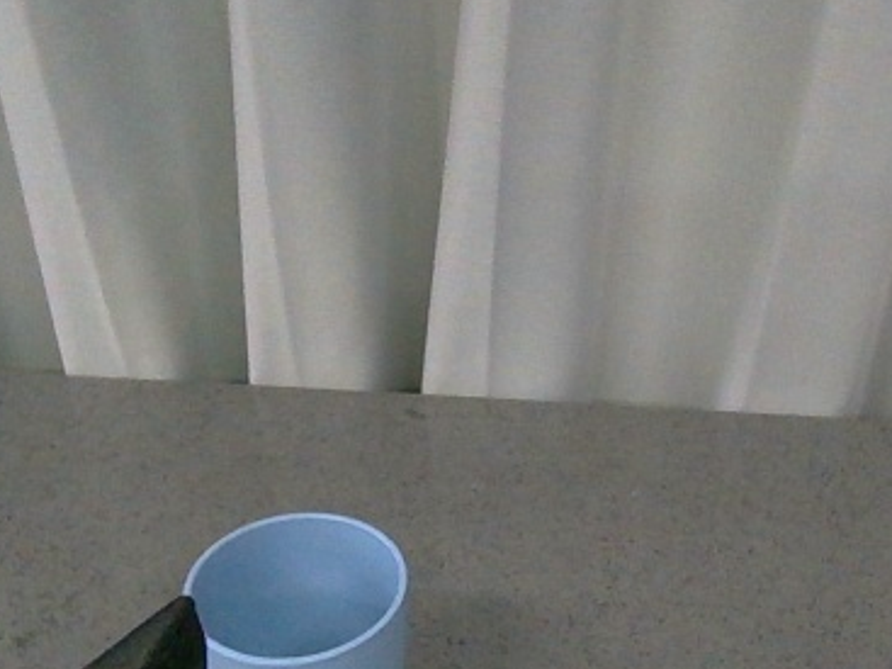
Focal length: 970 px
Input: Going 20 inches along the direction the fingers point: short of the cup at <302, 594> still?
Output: no
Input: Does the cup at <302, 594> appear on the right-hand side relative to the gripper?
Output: no
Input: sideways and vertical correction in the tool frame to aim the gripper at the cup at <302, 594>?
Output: 3.6 inches left, 7.3 inches down
